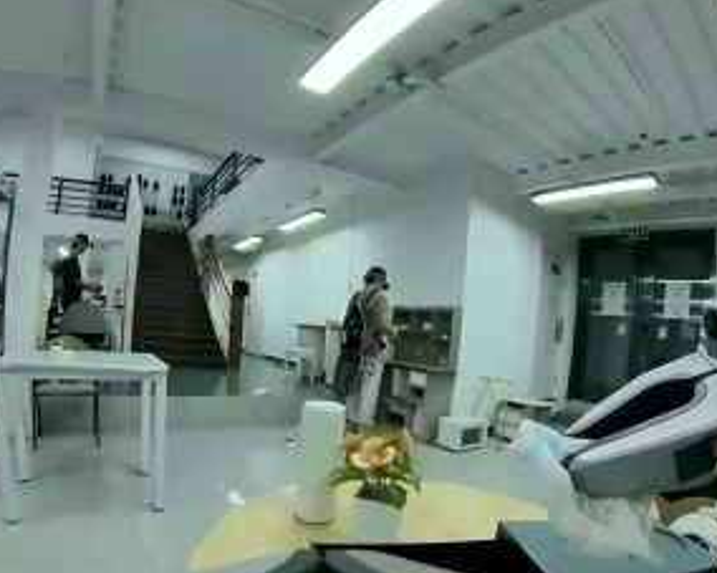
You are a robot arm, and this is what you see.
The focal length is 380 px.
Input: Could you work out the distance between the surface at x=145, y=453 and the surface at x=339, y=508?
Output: 2.02m
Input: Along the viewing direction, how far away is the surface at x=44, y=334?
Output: 2.61m
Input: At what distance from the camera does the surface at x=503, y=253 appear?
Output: 4.20m
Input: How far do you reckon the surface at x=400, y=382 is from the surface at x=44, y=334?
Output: 3.39m
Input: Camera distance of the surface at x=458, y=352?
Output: 3.64m
